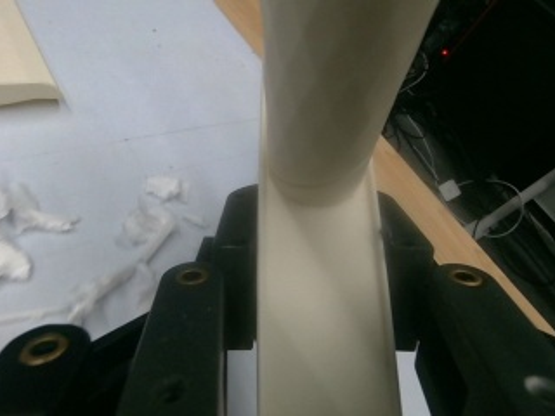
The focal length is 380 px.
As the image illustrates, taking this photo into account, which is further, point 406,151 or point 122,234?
point 406,151

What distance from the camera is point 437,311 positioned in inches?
2.67

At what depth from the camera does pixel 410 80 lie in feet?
5.388

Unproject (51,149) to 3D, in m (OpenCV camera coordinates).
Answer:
(-0.123, -0.031, 0.203)

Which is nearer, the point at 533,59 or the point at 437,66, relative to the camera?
the point at 533,59

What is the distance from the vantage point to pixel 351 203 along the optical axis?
0.090 m

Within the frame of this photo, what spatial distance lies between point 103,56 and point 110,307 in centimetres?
18.3

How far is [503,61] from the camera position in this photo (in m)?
1.390

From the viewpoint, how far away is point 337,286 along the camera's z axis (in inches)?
3.05

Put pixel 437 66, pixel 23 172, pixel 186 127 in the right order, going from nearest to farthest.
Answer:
1. pixel 23 172
2. pixel 186 127
3. pixel 437 66

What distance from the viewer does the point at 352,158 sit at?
8.2 cm

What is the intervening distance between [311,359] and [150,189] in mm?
167

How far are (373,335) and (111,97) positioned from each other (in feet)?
0.758

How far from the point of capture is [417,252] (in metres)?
0.079

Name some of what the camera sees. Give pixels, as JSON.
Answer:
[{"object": "brush handle", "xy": [326, 130]}]

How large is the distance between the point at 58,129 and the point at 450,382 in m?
0.226

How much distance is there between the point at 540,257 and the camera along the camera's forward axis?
145.4cm

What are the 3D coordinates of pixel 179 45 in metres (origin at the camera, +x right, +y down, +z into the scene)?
(-0.079, -0.131, 0.303)
